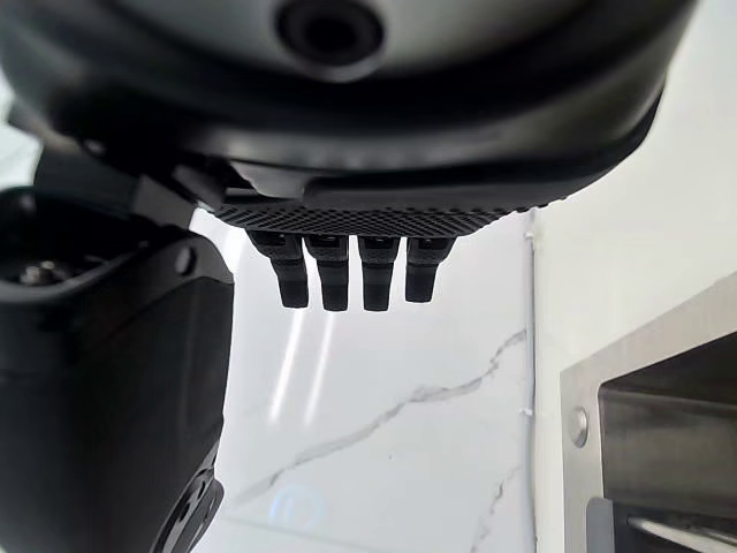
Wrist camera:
**What is the direct line distance between the spot at (625, 348) and the spot at (303, 474)?
(1) 135 cm
(2) 37 cm
(3) 71 cm
(4) 256 cm**
(2)

**What is the direct line distance between the spot at (720, 310) and the spot at (502, 40)?
(1) 68 cm
(2) 35 cm
(3) 9 cm
(4) 18 cm**
(3)

**What is the direct line distance between the spot at (381, 531) and the spot at (711, 371)?
(1) 25 cm
(2) 38 cm**
(2)

**Along the viewing direction, how far away is the spot at (381, 531)?
(1) 38 cm
(2) 25 cm**
(1)

**Which one is closer to the lens, the spot at (502, 40) or the spot at (720, 310), in this image?
(1) the spot at (720, 310)
(2) the spot at (502, 40)**
(2)

